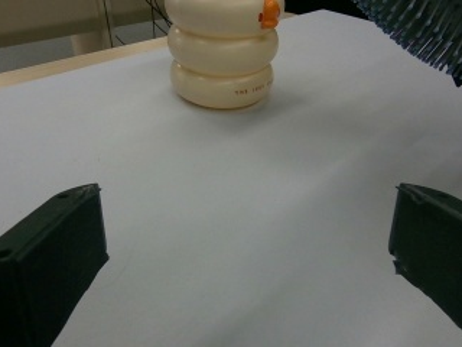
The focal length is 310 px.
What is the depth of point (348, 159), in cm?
25.3
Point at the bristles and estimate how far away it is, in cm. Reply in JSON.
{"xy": [432, 28], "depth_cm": 16.4}
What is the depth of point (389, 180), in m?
0.24
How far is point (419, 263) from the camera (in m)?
0.08
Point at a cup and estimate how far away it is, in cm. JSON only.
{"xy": [223, 61], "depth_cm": 26.3}
